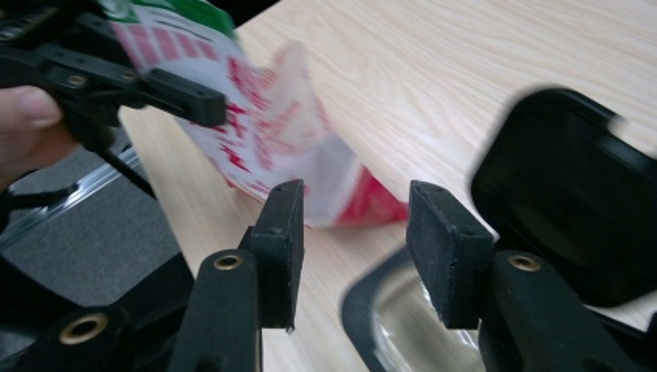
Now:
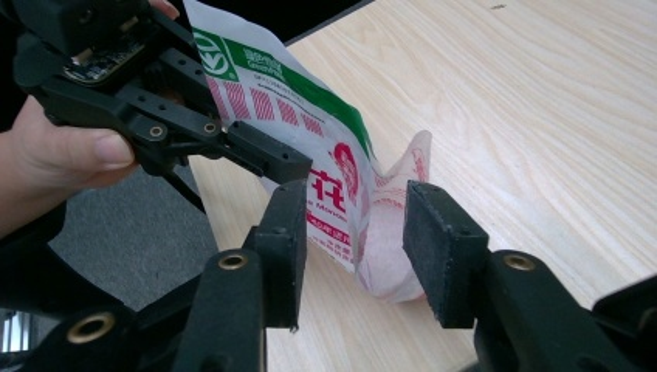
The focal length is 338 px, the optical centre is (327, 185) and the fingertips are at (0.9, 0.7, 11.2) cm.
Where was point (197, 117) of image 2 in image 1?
[114, 67]
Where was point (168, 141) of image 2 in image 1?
[89, 90]
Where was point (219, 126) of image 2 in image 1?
[137, 74]
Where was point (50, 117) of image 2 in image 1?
out of view
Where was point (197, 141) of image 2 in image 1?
[119, 90]
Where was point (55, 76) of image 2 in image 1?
out of view
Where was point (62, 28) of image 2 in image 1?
out of view
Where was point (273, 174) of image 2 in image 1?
[193, 114]
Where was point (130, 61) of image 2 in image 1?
[46, 22]
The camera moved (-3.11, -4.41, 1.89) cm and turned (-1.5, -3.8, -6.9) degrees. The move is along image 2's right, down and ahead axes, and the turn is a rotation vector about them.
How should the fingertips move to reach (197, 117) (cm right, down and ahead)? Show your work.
Match in image 1: (114, 67)
Lens distortion: small
With the camera's turn undone = (114, 67) rotated by (1.5, 3.8, 6.9) degrees = (158, 39)
Shift in y = 39 − 117 = -78 px
Pixels from centre = 39 − 185 = -146 px
Depth = (focal length × move down − pixels from centre × move ahead) / shift = (338 × (-4.41) − (-146) × 1.89) / (-78) = (-1490.58 − (-275.94)) / (-78) = -1214.64 / (-78) = 15.6 cm
Right of the camera = (x − centre x) × depth / focal length = (197 − 327) × 15.6 / 338 = -6.0 cm
Down from the camera = (y − centre y) × depth / focal length = (117 − 185) × 15.6 / 338 = -3.1 cm
Offset = (right, down, depth) − fingertips = (-6.0, -3.1, 15.6) − (0.9, 0.7, 11.2) = (-6.9, -3.8, 4.4) cm
Would closing now pinch that exact spot? no
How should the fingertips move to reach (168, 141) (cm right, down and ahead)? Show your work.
Match in image 1: (89, 90)
Lens distortion: small
With the camera's turn undone = (89, 90) rotated by (1.5, 3.8, 6.9) degrees = (132, 59)
Shift in y = 59 − 141 = -82 px
Pixels from centre = 59 − 185 = -126 px
Depth = (focal length × move down − pixels from centre × move ahead) / shift = (338 × (-4.41) − (-126) × 1.89) / (-82) = (-1490.58 − (-238.14)) / (-82) = -1252.44 / (-82) = 15.3 cm
Right of the camera = (x − centre x) × depth / focal length = (168 − 327) × 15.3 / 338 = -7.2 cm
Down from the camera = (y − centre y) × depth / focal length = (141 − 185) × 15.3 / 338 = -2.0 cm
Offset = (right, down, depth) − fingertips = (-7.2, -2.0, 15.3) − (0.9, 0.7, 11.2) = (-8.1, -2.7, 4.1) cm
Would closing now pinch that exact spot? no
